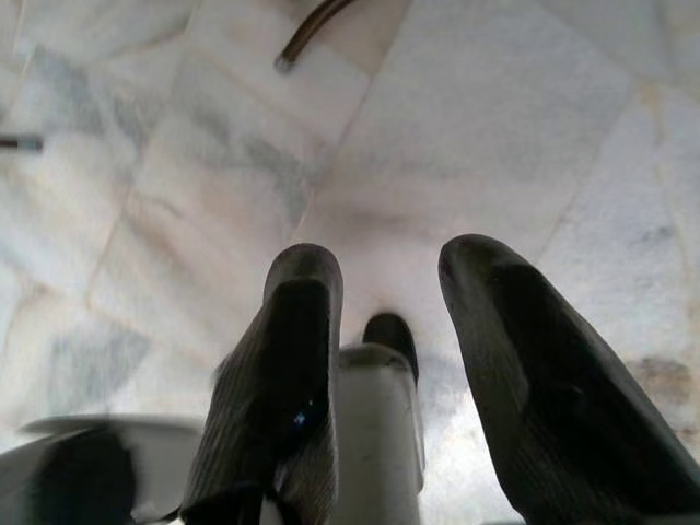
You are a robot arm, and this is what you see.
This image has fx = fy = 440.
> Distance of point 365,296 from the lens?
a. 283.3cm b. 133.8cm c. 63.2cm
c. 63.2cm
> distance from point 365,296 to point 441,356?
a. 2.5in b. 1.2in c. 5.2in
c. 5.2in
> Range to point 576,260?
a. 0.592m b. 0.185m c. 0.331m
a. 0.592m
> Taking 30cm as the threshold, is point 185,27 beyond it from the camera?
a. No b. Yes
b. Yes
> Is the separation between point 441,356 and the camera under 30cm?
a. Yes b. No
b. No
